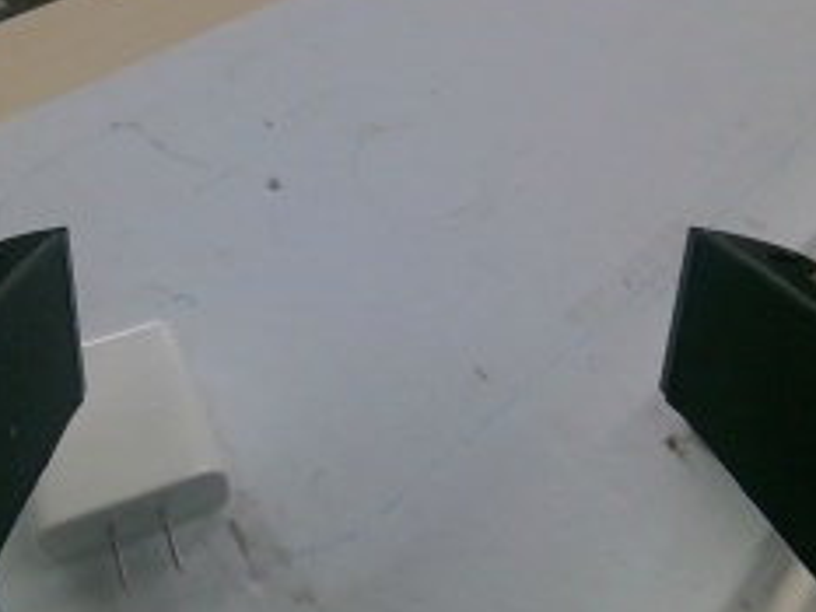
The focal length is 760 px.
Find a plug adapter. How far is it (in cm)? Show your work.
Location: (131, 480)
Endpoints: (111, 550), (180, 352)
Apparent span = √((180 − 111)² + (550 − 352)²) = 210 px
Real span ≈ 5.2 cm
Depth = focal length × real span ÷ apparent span = 760 × 5.2 ÷ 210 = 18.8 cm
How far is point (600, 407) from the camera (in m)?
0.225
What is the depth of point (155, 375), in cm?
19.8
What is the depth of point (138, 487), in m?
0.179
